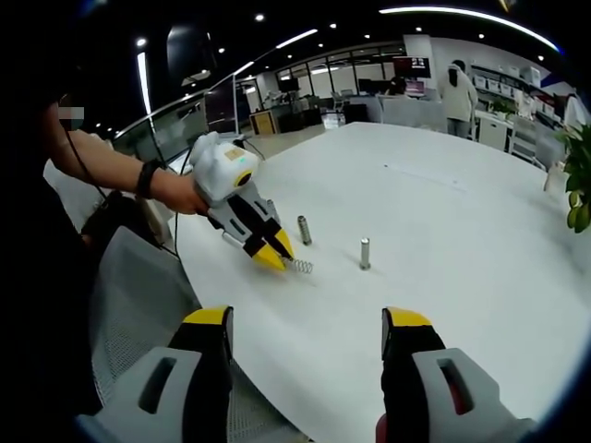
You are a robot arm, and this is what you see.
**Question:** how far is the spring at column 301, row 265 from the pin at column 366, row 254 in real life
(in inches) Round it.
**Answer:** 4 inches

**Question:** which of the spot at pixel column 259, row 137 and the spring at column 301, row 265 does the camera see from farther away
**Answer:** the spot at pixel column 259, row 137

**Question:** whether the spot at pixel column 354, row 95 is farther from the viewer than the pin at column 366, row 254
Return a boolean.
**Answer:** true

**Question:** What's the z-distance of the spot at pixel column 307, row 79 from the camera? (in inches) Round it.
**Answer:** 190 inches

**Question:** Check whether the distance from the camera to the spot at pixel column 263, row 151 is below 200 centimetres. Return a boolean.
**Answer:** false

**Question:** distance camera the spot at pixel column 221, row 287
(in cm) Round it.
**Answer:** 31 centimetres

